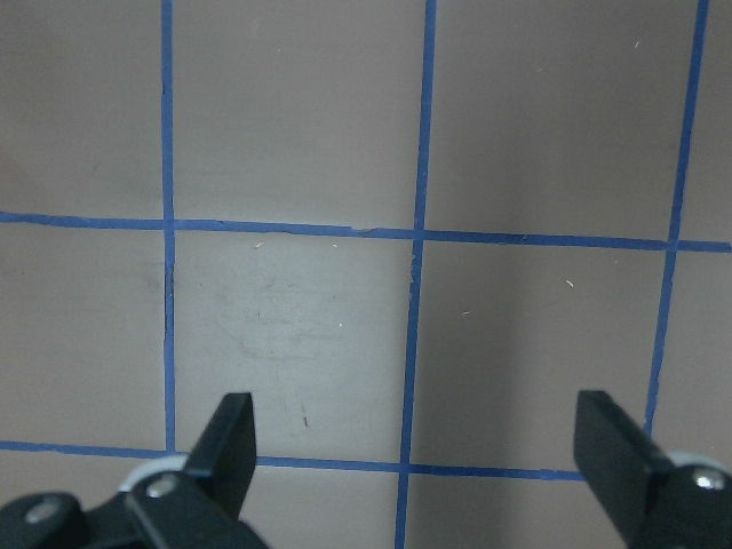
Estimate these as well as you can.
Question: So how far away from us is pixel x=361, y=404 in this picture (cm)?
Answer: 53.4 cm

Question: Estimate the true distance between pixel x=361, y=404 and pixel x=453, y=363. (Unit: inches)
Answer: 3.9 in

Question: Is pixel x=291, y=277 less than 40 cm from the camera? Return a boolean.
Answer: False

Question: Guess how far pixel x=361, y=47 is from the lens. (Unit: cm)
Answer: 48.3 cm

